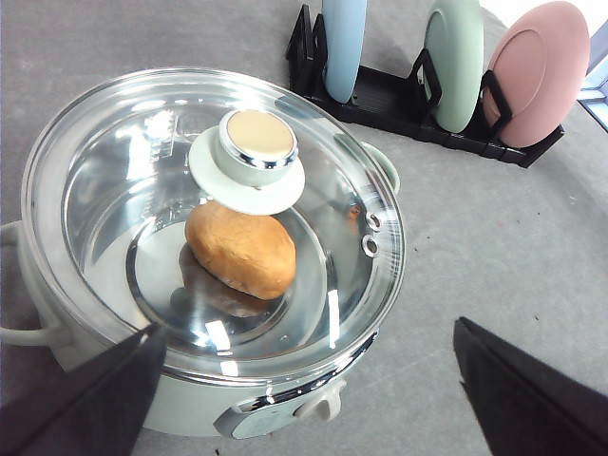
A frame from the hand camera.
How far away does the steamer at x=285, y=419 sit from the point where this was shot? Reply in plain English. -> 29.1 centimeters from the camera.
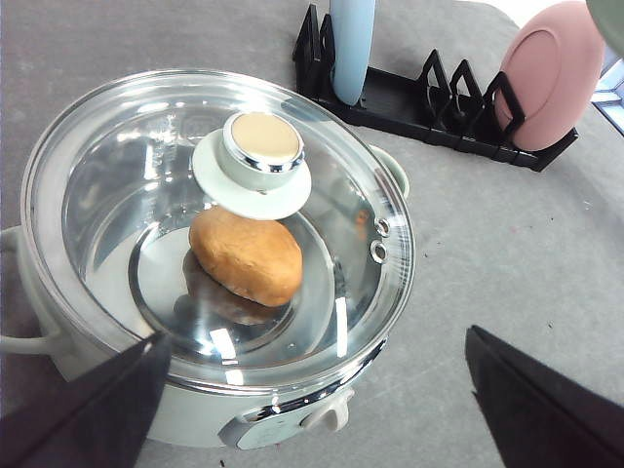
How far away does point x=207, y=63 sit from the point where this was shot? Reply in plain English. -> 57.1 centimeters from the camera.
